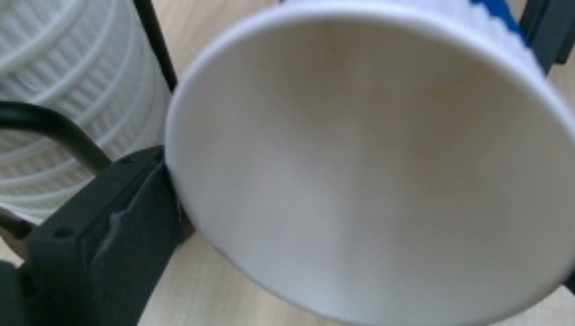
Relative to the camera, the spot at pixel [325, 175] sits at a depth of 11 centimeters.
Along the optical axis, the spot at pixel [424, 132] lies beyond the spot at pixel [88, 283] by 6 centimeters.
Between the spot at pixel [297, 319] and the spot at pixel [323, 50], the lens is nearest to the spot at pixel [323, 50].
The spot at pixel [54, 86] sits 11 centimeters from the camera.
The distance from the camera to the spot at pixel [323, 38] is 12 centimeters.
